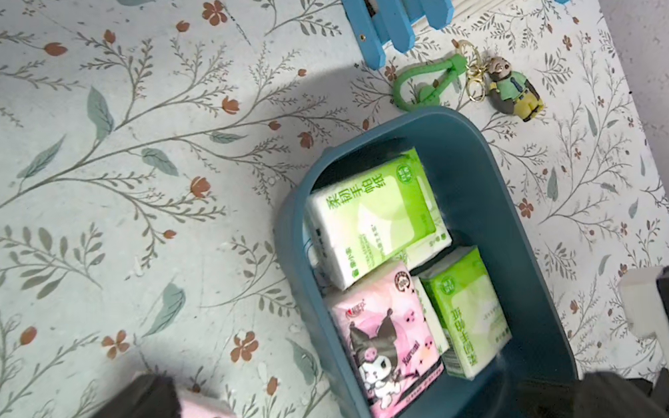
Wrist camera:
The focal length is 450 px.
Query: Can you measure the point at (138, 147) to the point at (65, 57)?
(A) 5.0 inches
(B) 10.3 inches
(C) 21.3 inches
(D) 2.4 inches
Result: (D) 2.4 inches
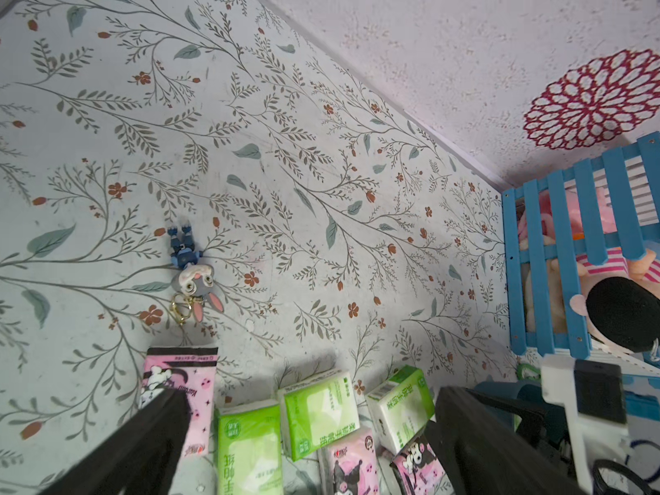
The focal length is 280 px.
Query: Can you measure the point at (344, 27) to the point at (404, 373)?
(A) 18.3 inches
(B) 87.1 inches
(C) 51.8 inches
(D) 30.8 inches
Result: (A) 18.3 inches
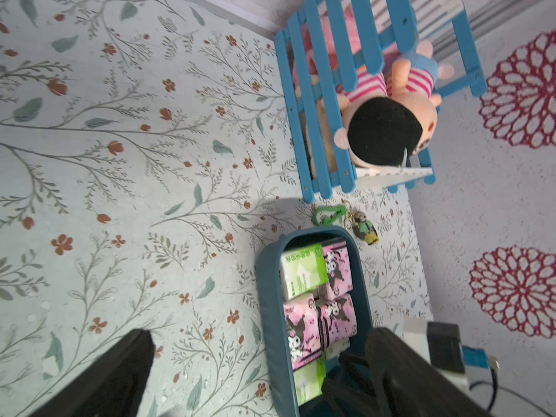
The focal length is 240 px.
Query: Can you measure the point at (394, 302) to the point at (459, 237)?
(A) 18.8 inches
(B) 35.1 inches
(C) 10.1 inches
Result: (C) 10.1 inches
